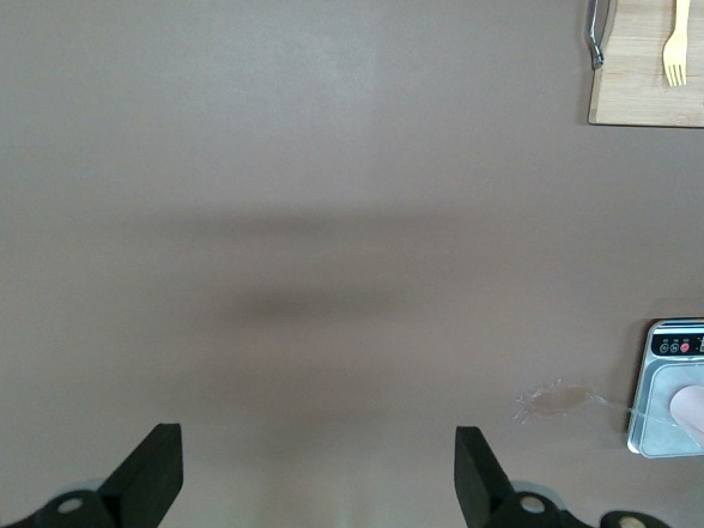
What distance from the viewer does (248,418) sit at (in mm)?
603

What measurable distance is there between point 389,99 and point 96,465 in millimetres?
589

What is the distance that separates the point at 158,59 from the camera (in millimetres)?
481

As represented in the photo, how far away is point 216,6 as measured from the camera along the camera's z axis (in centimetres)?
47.3

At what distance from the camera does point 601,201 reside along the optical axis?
0.570m

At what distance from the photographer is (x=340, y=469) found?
0.637m

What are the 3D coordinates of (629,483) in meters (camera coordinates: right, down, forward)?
(0.416, 0.329, 0.693)

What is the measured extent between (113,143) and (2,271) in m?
0.199

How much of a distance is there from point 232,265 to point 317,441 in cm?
26.5

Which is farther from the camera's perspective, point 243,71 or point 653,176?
point 653,176

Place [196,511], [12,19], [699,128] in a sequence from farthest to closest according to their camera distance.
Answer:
1. [196,511]
2. [699,128]
3. [12,19]

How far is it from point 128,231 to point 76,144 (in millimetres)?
107

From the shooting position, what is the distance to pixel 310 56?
49.4cm

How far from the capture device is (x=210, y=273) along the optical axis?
0.548 metres

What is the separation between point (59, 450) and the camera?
591mm

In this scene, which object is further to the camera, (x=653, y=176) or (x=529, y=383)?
(x=529, y=383)

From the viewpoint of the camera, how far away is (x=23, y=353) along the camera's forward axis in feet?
1.813

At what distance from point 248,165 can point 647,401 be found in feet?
1.984

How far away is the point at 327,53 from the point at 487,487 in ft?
1.565

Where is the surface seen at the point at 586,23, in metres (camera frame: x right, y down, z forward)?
(0.261, -0.269, 0.513)

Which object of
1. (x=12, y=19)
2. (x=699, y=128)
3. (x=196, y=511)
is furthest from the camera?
(x=196, y=511)

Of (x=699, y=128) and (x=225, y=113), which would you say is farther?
(x=699, y=128)

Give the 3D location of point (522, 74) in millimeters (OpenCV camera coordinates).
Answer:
(193, -214, 521)
